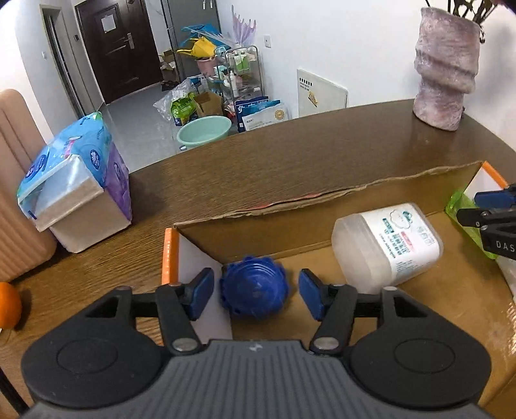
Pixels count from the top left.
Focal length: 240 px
Which way, up or down in the image, would the blue cap at x=254, y=292 have to slide to end up at the cardboard box at x=322, y=206?
1. down
2. up
=> 2.
Looking at the picture, is the blue cap at x=254, y=292 down or up from the tissue pack? Just say which.
1. down
2. up
=> 1.
is the blue cap at x=254, y=292 left or right of the white plastic container at x=387, y=240 in this picture?
1. right
2. left
=> 2.
Pretend the robot grabs the white plastic container at x=387, y=240 and brings it to the tissue pack. Does the gripper carry it left or right in the frame?
1. right
2. left
=> 2.
Along the horizontal axis of the image, is the tissue pack left or right of the cardboard box at x=322, y=206?
1. right
2. left
=> 2.
